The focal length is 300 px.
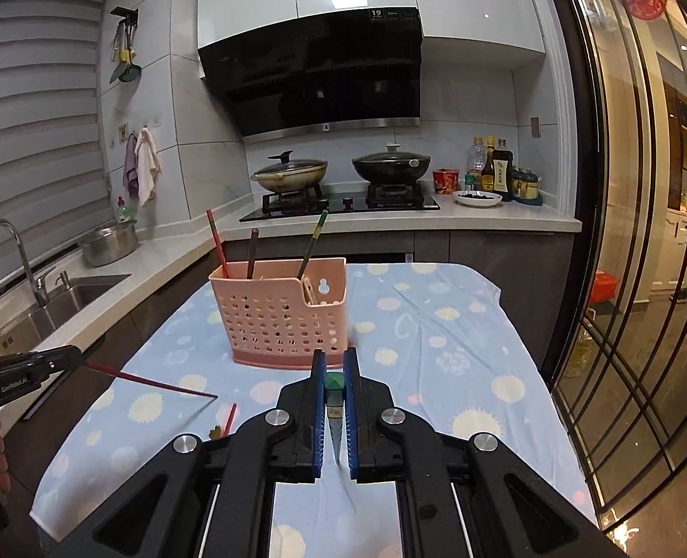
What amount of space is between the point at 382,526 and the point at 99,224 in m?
1.436

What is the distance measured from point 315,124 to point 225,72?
0.509m

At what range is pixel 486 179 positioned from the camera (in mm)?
1164

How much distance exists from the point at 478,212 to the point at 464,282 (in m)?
0.439

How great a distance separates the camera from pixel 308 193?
124.6 centimetres

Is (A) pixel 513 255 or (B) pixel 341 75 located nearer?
(A) pixel 513 255

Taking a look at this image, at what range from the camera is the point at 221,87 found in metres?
1.006

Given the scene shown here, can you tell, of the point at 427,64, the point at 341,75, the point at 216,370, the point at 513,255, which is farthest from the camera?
the point at 427,64

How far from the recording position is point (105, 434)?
277 mm

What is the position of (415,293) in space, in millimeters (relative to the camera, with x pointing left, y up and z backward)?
(-146, -29, -589)

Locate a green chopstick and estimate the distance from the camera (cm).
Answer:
(334, 398), 11.4 cm

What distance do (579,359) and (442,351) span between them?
4.000 feet

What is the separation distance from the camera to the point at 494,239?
0.904 metres

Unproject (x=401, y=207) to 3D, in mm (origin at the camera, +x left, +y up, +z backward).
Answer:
(-206, 256, -1031)

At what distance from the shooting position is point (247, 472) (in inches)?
2.20

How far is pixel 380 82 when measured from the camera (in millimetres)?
1083

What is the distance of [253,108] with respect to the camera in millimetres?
1213

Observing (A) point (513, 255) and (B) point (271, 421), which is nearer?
(B) point (271, 421)
